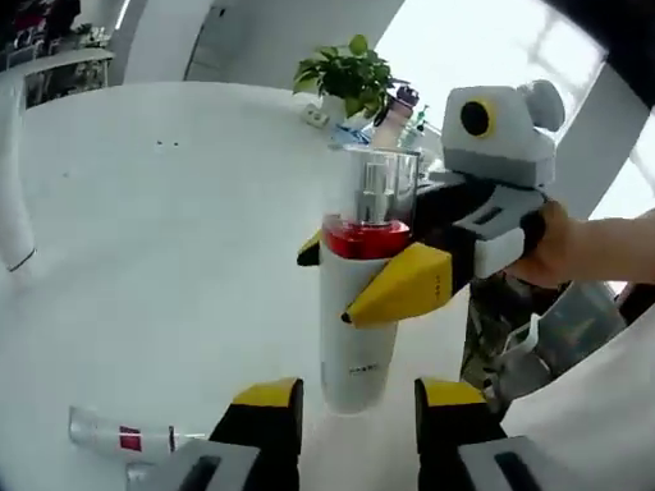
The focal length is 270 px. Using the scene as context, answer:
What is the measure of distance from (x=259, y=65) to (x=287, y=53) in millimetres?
353

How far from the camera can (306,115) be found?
841mm

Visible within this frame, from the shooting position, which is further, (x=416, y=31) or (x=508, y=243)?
(x=416, y=31)

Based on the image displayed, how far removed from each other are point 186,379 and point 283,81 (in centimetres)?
274.6

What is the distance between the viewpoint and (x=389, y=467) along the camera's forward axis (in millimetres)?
167

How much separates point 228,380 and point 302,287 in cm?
13.8

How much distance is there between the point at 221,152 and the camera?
1.525ft

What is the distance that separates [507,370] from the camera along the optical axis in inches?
33.03

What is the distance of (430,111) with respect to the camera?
1.922 m

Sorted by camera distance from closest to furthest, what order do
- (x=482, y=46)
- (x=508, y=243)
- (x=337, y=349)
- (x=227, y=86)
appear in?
1. (x=508, y=243)
2. (x=337, y=349)
3. (x=227, y=86)
4. (x=482, y=46)

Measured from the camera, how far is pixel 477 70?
1.603 m

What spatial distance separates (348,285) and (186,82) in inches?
43.58

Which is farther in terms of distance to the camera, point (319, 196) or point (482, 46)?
point (482, 46)

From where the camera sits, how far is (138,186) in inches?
12.02

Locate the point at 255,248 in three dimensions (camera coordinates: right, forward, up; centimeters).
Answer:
(-8.6, 31.4, -0.3)

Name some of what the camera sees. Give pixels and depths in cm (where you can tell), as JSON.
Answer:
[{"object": "white pump bottle", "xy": [358, 342], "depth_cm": 12.7}, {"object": "potted plant", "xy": [348, 72], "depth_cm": 74.6}, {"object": "small white tube", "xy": [119, 435]}, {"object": "white table", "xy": [164, 225], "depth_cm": 27.8}]

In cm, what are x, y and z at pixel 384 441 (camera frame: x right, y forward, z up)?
(4.5, 18.6, -17.1)

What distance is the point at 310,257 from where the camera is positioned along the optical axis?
0.153 m
